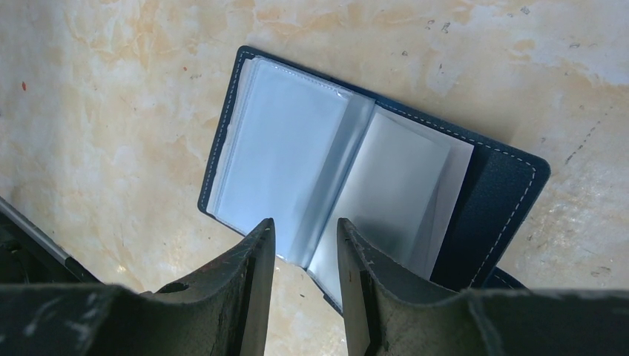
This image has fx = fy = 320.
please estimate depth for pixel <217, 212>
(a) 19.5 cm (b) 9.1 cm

a

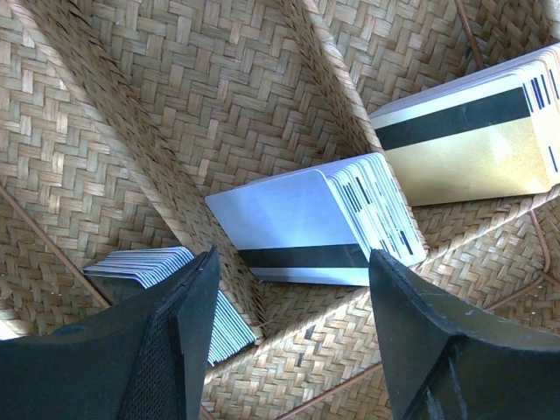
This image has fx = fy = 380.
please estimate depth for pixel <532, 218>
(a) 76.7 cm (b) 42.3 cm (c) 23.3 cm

c

